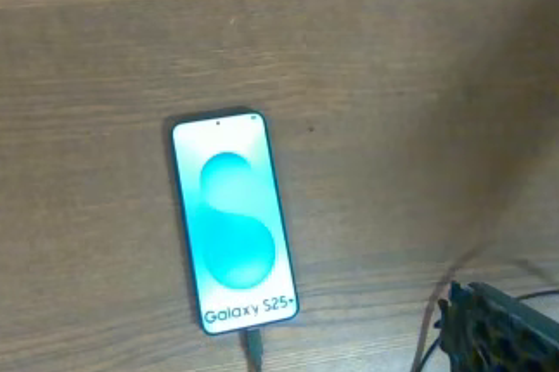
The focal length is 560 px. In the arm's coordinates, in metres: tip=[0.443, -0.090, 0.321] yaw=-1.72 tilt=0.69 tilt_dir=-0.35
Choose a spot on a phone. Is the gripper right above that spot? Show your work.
Phone: pixel (236, 232)
Spot straight below the gripper: (121, 248)
Error right in the picture: about 0.085 m
Error up in the picture: about 0.012 m
Picture right, in the arm's axes = (cos(yaw), sin(yaw)) = (cos(-1.72), sin(-1.72)) = (-0.149, -0.989)
Picture up, in the arm's axes = (-sin(yaw), cos(yaw)) = (0.989, -0.149)
Move = error right * picture right + error up * picture up = 0.085 * (-0.149, -0.989) + 0.012 * (0.989, -0.149) = (-0.001, -0.086) m
Target = tip + move = (0.443, -0.090) + (-0.001, -0.086) = (0.442, -0.176) m
Distance to move = sqrt((-0.001)^2 + (-0.086)^2) = 0.086 m
Lined up (within 0.02 m)? 0.086 >= 0.02, so no
